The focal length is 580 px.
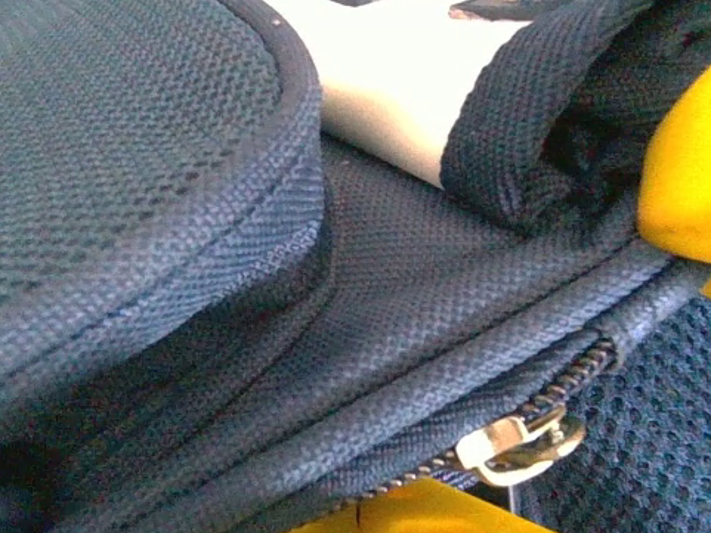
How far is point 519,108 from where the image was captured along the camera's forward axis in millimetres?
76

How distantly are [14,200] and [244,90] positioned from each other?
0.030 metres

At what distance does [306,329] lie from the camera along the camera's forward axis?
0.071 metres

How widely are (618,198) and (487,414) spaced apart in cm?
3.2

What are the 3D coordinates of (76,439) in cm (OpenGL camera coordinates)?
(-3.0, -1.9, -6.1)

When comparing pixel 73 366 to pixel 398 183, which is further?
pixel 398 183

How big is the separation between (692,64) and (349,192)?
0.161ft

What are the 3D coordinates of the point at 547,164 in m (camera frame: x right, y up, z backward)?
(0.025, 0.013, -0.077)

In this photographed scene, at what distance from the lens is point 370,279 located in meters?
0.076

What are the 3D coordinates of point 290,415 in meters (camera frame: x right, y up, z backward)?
(-0.007, -0.016, -0.062)

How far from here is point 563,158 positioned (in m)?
0.077

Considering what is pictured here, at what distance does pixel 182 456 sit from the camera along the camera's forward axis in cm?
6.0

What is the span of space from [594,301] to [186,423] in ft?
0.154

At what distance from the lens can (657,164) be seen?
6.2 cm

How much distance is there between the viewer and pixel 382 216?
0.282 ft

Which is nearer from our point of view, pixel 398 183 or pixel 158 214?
pixel 158 214

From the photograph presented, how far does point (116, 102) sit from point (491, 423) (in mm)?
62

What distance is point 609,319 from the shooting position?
64 millimetres

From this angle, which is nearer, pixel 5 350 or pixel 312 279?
pixel 5 350

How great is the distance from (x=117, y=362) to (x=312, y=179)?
0.099ft

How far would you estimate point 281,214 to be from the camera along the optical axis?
0.218ft
